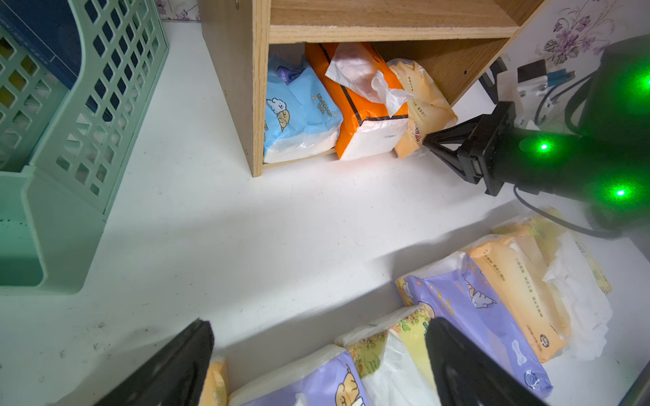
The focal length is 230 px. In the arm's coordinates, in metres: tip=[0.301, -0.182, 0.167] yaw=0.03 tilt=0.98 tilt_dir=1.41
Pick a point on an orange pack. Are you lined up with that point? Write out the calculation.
Orange pack: pixel (373, 131)
Where the gripper would land if it went straight down: (280, 329)
Offset right in the picture ≈ 0.087 m
Offset up in the picture ≈ 0.193 m
Picture right, in the arm's axes = (cos(yaw), sin(yaw)) = (cos(0.03), sin(0.03)) = (1.000, 0.030)
Picture up, in the arm's axes = (-sin(yaw), cos(yaw)) = (-0.030, 1.000)
Move = offset right × picture right + offset up × picture up = 0.087 × (1.000, 0.030) + 0.193 × (-0.030, 1.000) = (0.081, 0.196) m
Target = tip + move = (0.301, -0.182) + (0.081, 0.196) = (0.382, 0.014) m
Length of the move = √(0.081² + 0.196²) = 0.212 m
Lined up (within 0.02 m)? 0.212 ≥ 0.02, so no
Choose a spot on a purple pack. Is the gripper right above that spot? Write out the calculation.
Purple pack: pixel (450, 285)
Where the gripper would land if it went straight down: (280, 329)
Offset right in the picture ≈ 0.172 m
Offset up in the picture ≈ 0.037 m
Picture right, in the arm's axes = (cos(yaw), sin(yaw)) = (cos(0.03), sin(0.03)) = (1.000, 0.030)
Picture up, in the arm's axes = (-sin(yaw), cos(yaw)) = (-0.030, 1.000)
Move = offset right × picture right + offset up × picture up = 0.172 × (1.000, 0.030) + 0.037 × (-0.030, 1.000) = (0.171, 0.042) m
Target = tip + move = (0.301, -0.182) + (0.171, 0.042) = (0.472, -0.140) m
Length of the move = √(0.171² + 0.042²) = 0.176 m
Lined up (within 0.02 m)? 0.176 ≥ 0.02, so no
